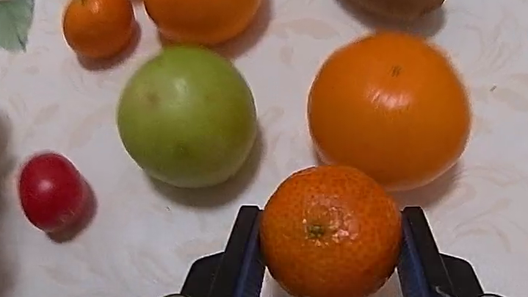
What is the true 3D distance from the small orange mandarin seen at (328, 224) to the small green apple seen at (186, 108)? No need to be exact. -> roughly 7 cm
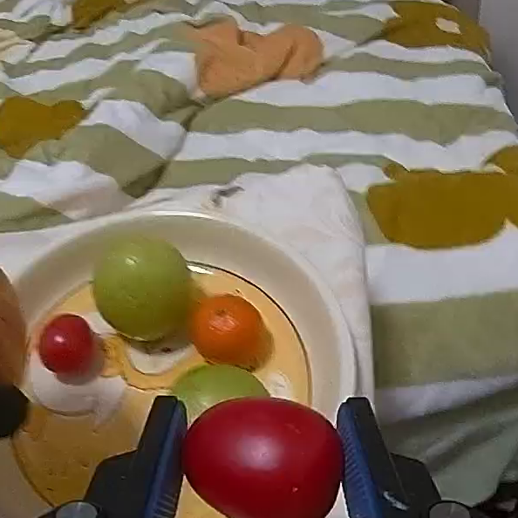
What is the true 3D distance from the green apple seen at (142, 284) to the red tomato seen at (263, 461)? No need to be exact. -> roughly 17 cm
